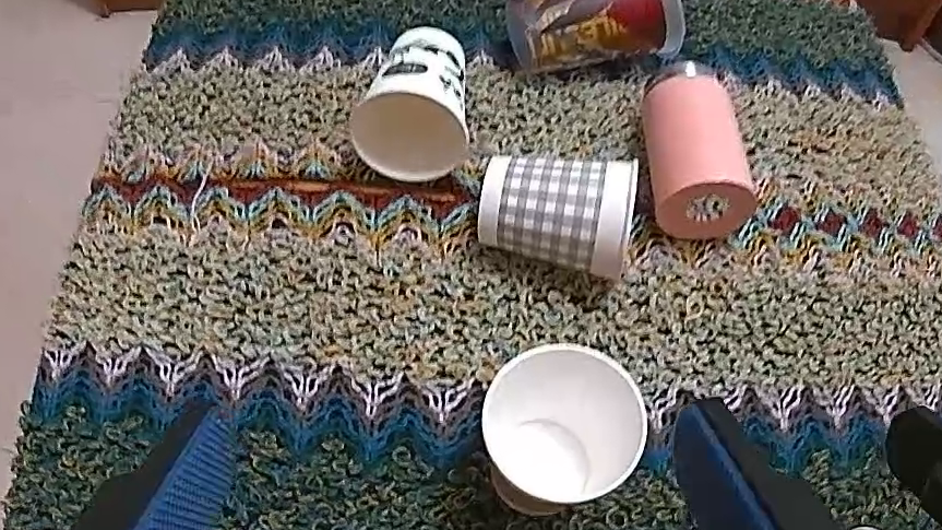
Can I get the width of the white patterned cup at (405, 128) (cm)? 6.4 centimetres
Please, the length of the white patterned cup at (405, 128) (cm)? 10.0 centimetres
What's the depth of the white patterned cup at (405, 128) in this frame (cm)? 39.9 centimetres
